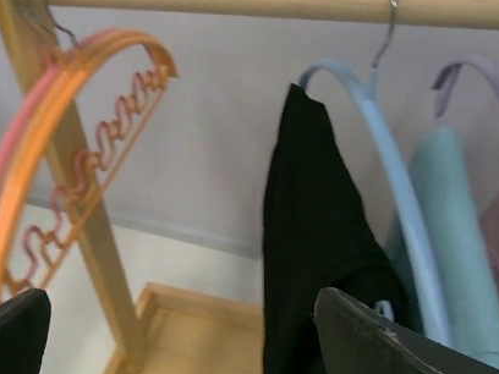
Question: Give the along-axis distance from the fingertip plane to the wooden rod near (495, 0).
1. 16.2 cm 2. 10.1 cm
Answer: 1

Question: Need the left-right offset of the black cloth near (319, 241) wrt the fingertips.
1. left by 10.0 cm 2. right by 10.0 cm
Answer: 2

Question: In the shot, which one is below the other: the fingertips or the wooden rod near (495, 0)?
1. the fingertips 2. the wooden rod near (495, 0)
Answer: 1

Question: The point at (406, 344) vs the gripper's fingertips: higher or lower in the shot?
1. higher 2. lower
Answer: 2

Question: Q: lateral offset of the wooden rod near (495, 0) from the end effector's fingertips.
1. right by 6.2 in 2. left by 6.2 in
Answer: 1

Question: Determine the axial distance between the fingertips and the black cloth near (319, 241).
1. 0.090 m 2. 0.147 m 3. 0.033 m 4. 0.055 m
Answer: 2

